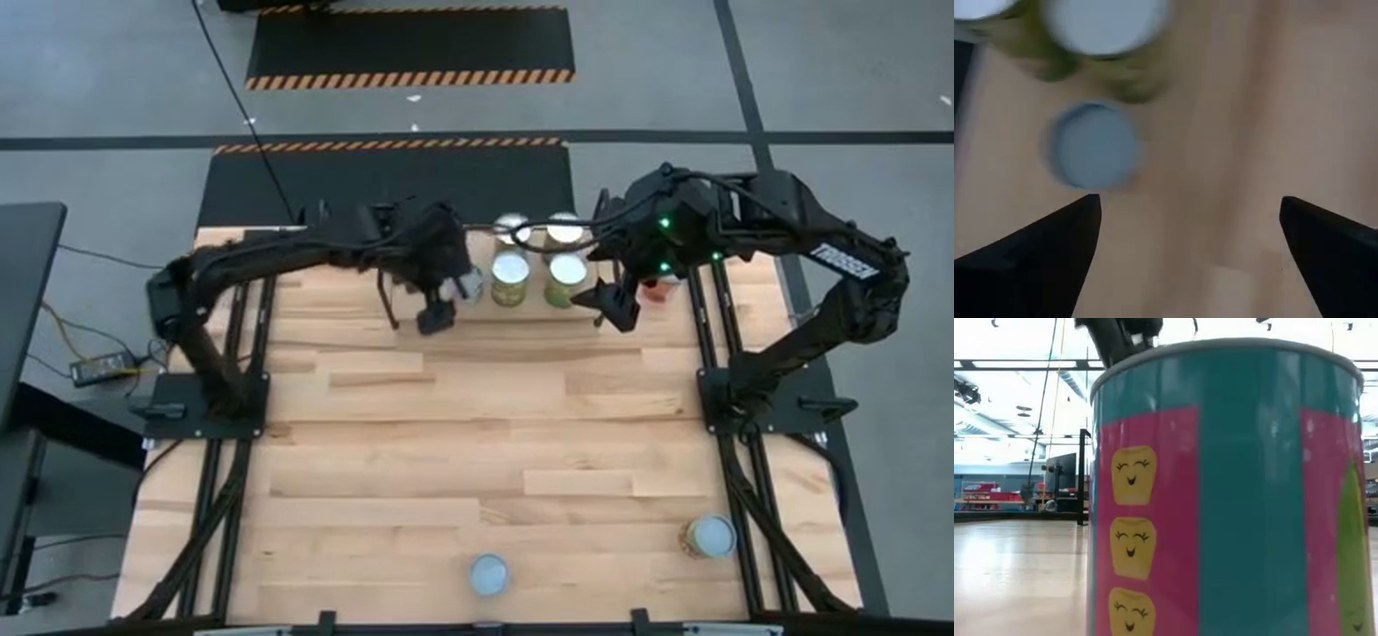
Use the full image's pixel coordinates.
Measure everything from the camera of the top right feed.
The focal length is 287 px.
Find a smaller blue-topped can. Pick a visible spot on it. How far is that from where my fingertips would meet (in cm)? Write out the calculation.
Where the fingertips would meet: pixel (1198, 211), depth: about 11.0 cm
Smaller blue-topped can: pixel (1095, 145), depth: about 19.4 cm
Ahead = object depth - fingertip depth = 19.4 - 11.0 = 8.4 cm
Right of the fingertips: about -6.2 cm
Down from the fingertips: about -3.0 cm
Straight-line distance = sqrt(ahead^2 + right^2 + down^2) = sqrt(8.4^2 + (-6.2)^2 + (-3.0)^2) = 10.9 cm
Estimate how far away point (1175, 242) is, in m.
0.281
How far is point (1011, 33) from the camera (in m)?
0.181
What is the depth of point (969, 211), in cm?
24.9
